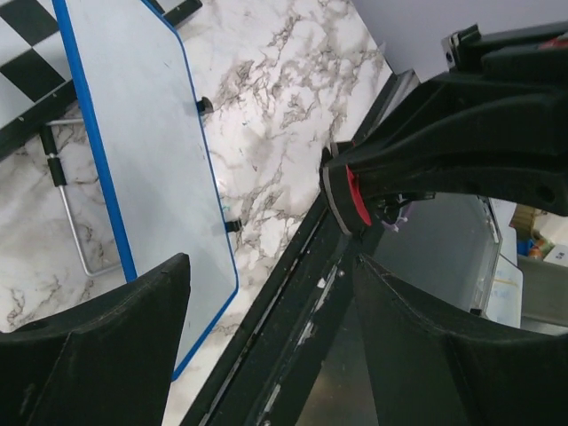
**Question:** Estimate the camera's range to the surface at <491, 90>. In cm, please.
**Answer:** 15 cm

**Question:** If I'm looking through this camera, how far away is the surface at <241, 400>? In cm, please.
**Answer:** 43 cm

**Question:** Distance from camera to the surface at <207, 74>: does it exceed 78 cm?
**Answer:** no

